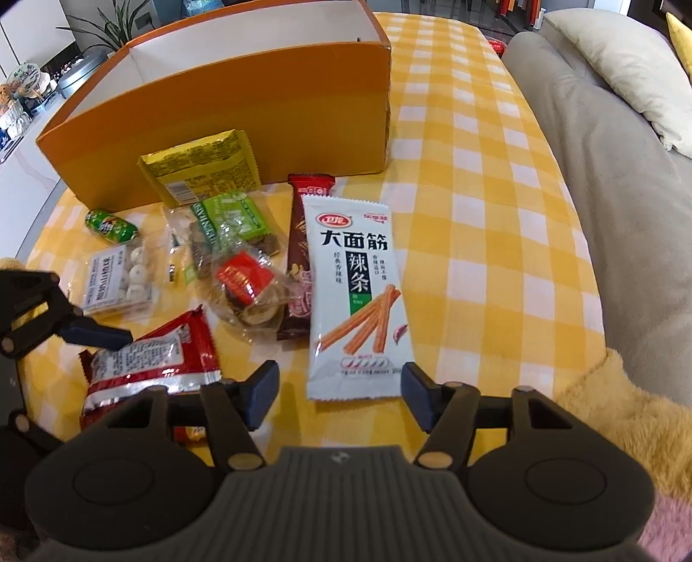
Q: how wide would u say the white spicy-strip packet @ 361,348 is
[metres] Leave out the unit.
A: 0.053
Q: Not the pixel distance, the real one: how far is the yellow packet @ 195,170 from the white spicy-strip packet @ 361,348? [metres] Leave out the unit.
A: 0.170
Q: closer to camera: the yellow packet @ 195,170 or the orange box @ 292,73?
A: orange box
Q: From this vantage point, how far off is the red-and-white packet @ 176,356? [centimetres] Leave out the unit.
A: 17.2
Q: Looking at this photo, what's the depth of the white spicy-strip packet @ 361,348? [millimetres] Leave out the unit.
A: 172
